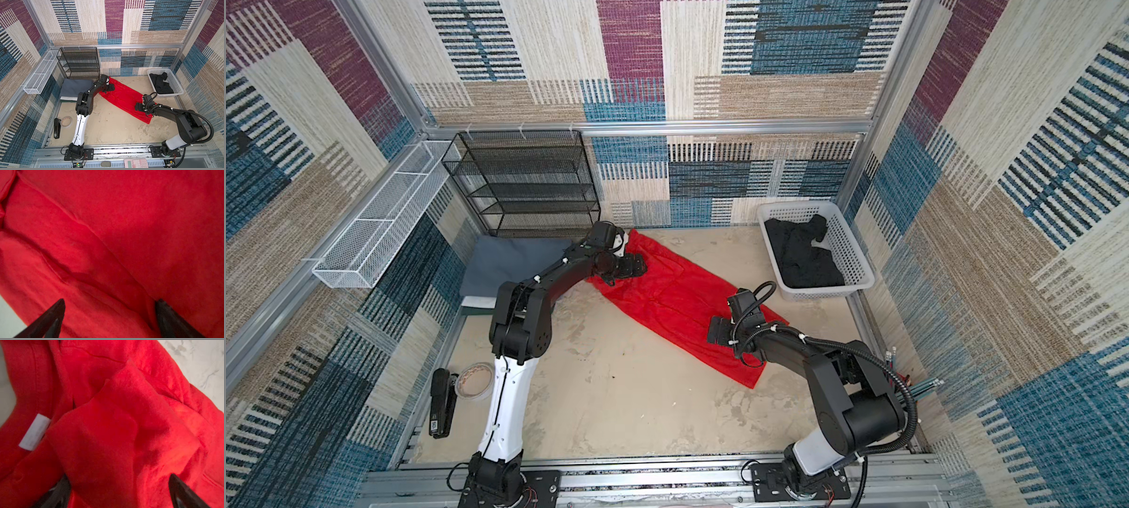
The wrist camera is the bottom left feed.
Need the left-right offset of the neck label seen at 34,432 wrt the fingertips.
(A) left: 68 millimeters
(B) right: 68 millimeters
(A) left: 68 millimeters

